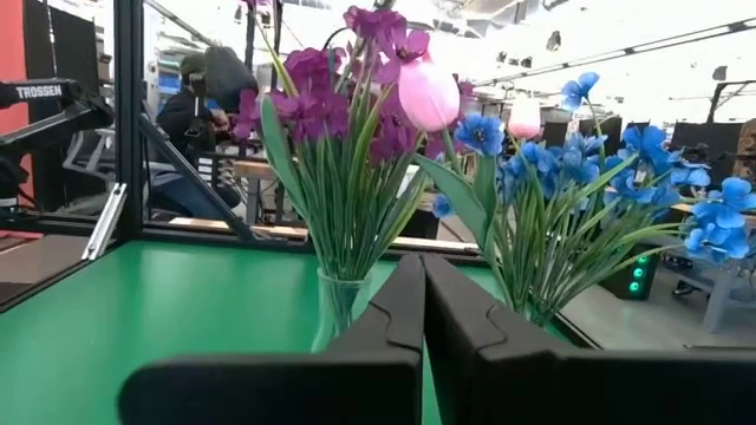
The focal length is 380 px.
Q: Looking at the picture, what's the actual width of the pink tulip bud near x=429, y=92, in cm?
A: 3.5 cm
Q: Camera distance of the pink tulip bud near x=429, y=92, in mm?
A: 222 mm
